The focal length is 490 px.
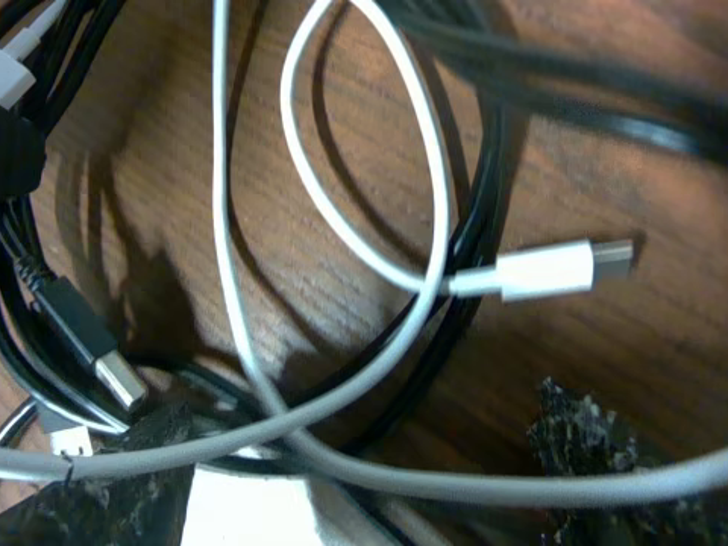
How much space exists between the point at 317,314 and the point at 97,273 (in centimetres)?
6.5

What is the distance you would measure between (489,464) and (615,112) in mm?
75

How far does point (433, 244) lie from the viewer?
10.3 centimetres

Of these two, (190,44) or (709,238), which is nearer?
(709,238)

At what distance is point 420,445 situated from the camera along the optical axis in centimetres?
10.4

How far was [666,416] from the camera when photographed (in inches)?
3.62

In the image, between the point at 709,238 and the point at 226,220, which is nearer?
the point at 709,238

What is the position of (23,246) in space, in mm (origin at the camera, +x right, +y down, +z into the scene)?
(-81, -6, 115)

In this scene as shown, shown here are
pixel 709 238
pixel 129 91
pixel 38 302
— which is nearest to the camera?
pixel 709 238

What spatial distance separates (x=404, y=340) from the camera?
103 millimetres

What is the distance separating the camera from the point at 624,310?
0.313 ft

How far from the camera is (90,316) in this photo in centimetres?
11.3

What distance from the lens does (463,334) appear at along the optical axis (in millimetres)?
103

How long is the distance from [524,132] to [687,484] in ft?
0.229

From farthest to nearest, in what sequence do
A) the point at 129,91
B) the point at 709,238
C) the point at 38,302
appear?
the point at 129,91
the point at 38,302
the point at 709,238

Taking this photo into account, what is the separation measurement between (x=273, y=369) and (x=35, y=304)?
0.062m

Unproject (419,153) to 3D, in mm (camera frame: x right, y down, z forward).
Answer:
(12, -26, 109)

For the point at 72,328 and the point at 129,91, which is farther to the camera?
the point at 129,91

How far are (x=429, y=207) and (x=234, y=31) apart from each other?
70 mm

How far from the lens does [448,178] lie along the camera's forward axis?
10.6 cm

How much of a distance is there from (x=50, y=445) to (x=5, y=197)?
69 mm

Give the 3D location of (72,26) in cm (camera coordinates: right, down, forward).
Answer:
(-7.5, -6.3, 12.3)

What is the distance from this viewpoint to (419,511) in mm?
103
